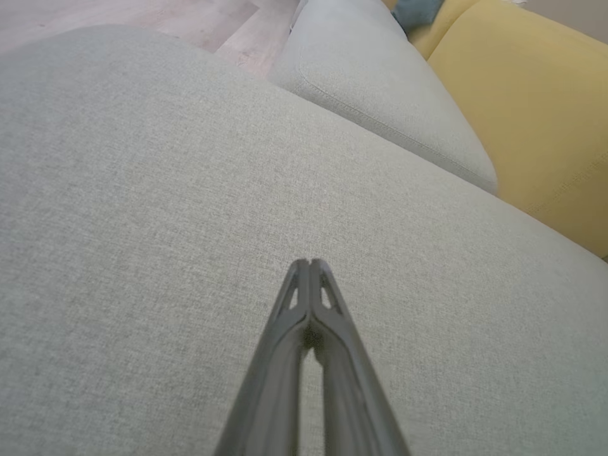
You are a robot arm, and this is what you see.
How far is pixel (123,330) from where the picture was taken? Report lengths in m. 0.15 metres
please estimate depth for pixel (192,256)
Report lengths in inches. 7 inches
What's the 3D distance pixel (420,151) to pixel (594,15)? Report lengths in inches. 43 inches
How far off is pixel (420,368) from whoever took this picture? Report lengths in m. 0.21 metres
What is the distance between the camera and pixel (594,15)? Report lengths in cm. 107 centimetres
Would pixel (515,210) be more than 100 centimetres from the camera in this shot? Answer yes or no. no
